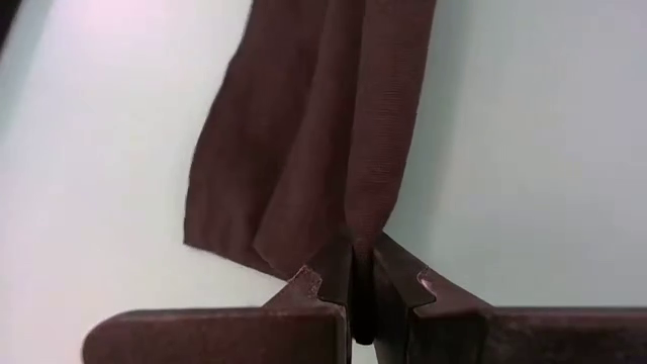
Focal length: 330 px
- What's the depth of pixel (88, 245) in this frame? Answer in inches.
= 7.0
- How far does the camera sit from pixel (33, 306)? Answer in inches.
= 7.1
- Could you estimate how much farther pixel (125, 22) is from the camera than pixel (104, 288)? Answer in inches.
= 1.1
